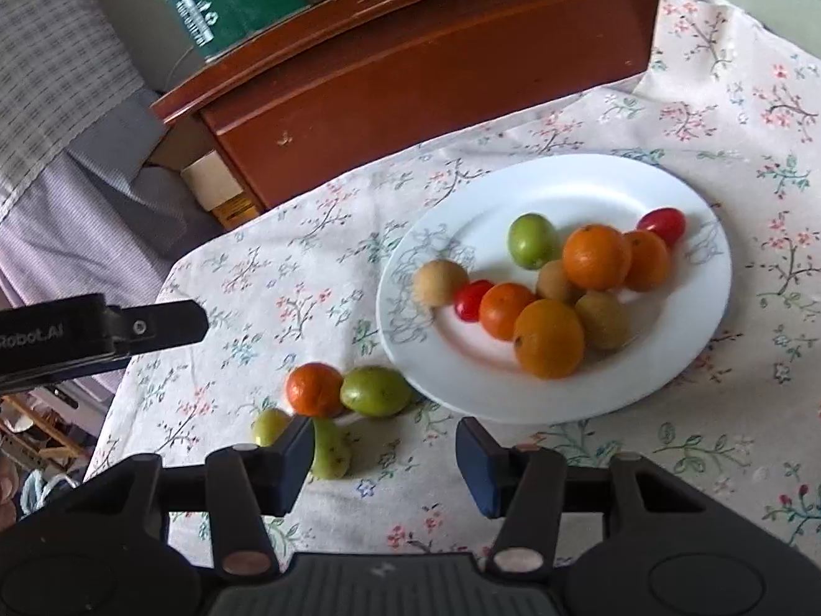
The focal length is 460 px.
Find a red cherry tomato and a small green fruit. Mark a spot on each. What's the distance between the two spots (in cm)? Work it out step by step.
Red cherry tomato: pixel (468, 296), depth ≈ 24.0 cm
Small green fruit: pixel (379, 392), depth ≈ 22.5 cm
Difference across the image ≈ 6.7 cm
Depth difference = 24.0 - 22.5 = 1.5 cm
Distance = √(difference across the image² + depth difference²) = √(6.7² + 1.5²) = 6.9 cm
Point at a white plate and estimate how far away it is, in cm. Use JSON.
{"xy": [448, 358], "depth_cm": 23.2}
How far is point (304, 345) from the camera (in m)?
0.305
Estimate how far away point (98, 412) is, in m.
0.790
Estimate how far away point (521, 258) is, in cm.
24.5
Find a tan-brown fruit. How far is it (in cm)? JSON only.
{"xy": [603, 316], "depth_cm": 18.6}
